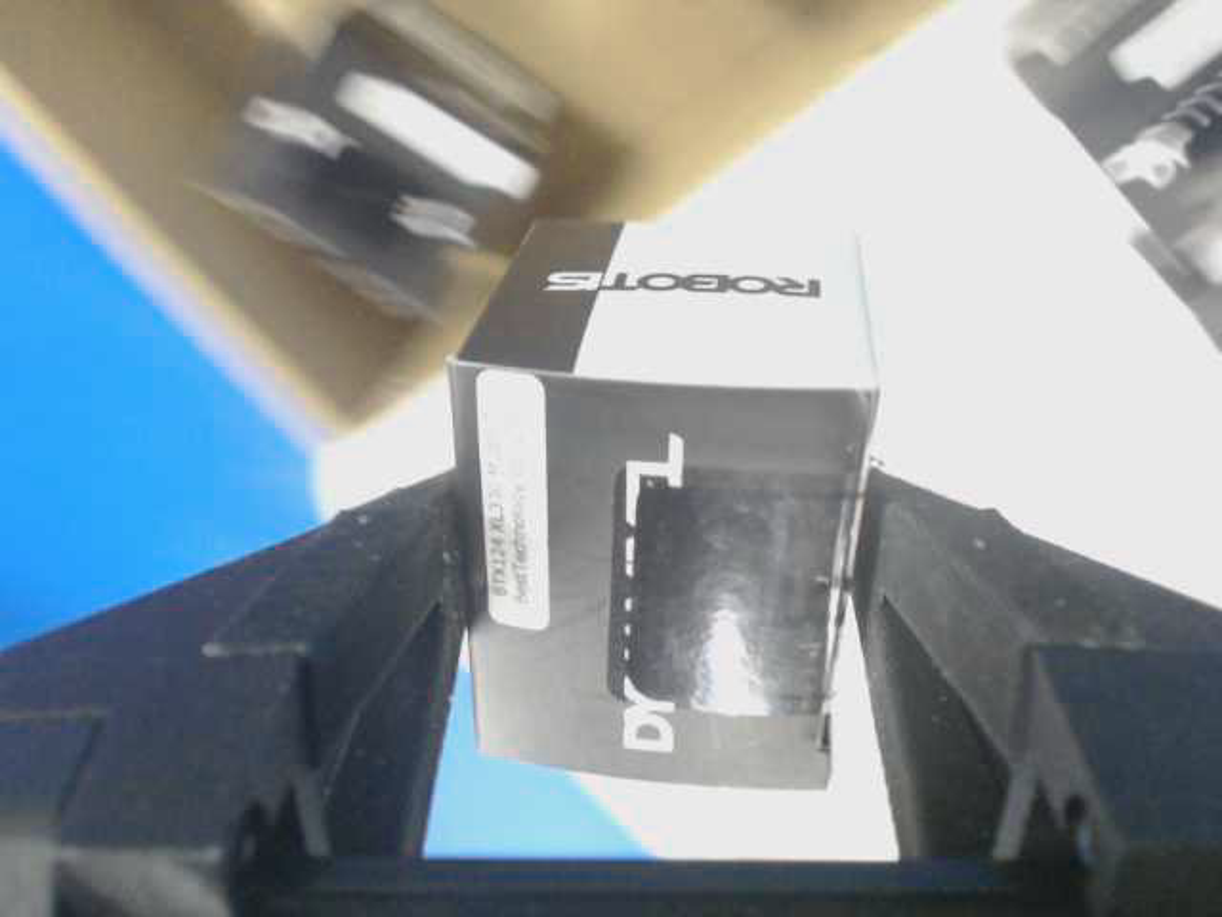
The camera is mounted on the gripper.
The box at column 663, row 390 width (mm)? 43mm
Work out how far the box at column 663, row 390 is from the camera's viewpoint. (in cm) 12.2cm
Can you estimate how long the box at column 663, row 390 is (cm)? 6.8cm
